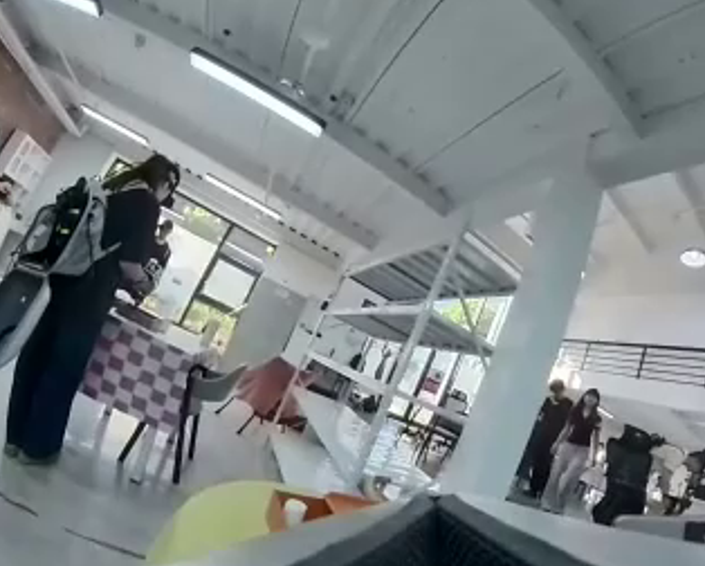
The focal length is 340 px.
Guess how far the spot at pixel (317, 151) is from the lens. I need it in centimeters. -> 380.9 cm
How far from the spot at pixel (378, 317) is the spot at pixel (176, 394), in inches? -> 54.2 in
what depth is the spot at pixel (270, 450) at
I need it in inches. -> 117.4 in
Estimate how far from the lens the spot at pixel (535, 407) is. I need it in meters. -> 1.466 m
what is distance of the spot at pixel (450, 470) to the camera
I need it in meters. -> 1.486 m
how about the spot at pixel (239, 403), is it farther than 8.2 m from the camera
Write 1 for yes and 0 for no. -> 0
